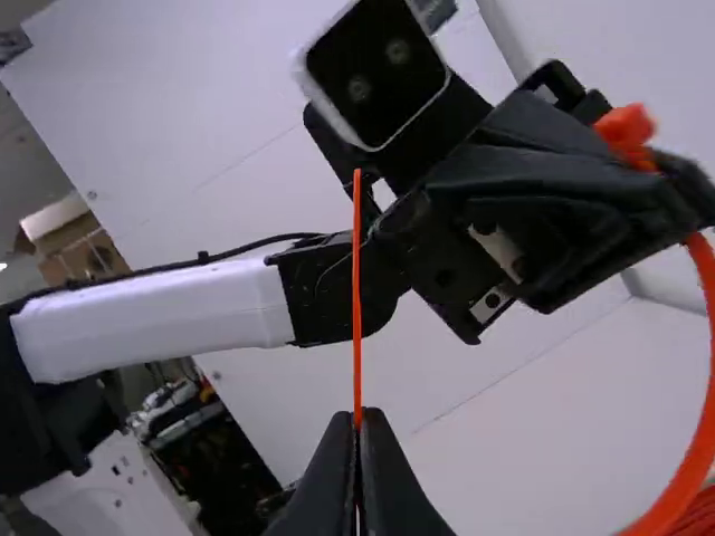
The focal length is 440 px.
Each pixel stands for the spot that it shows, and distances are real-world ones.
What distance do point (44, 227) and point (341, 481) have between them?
10.415ft

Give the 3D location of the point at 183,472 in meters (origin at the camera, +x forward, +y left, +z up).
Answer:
(1.535, 0.618, -0.706)

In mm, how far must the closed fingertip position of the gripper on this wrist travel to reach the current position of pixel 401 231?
80

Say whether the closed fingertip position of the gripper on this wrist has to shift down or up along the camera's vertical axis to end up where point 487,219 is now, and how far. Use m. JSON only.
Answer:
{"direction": "up", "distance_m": 0.053}

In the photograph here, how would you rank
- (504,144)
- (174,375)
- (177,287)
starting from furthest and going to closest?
(174,375) > (177,287) > (504,144)

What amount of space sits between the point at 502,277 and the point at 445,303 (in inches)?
0.95

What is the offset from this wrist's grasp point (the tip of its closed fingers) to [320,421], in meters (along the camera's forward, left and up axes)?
(0.743, 0.075, -0.249)

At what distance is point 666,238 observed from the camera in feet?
0.297

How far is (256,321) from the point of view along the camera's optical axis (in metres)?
0.257

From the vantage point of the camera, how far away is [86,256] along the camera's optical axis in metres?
2.650

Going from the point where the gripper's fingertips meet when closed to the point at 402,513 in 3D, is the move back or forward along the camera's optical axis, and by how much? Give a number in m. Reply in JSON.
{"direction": "back", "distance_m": 0.039}

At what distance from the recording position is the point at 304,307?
0.250 m

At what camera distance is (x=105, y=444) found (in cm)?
31.7

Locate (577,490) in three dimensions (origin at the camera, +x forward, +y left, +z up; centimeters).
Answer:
(52.4, -26.3, -26.3)

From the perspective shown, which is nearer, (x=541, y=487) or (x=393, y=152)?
(x=393, y=152)

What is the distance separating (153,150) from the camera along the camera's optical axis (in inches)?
29.95

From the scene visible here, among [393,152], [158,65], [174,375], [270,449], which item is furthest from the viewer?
[174,375]

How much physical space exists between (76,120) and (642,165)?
0.891 meters

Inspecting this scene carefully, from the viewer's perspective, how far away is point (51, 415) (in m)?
0.286

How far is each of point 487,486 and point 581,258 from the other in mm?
587

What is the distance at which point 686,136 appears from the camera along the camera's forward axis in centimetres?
56.2

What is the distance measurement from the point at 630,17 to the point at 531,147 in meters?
0.579

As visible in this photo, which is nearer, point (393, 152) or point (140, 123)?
point (393, 152)

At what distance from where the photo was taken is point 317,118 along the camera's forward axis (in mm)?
246

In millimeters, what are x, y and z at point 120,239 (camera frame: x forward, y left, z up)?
(779, 427, 60)

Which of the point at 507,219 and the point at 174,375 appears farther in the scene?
the point at 174,375

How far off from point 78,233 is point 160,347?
2832 mm
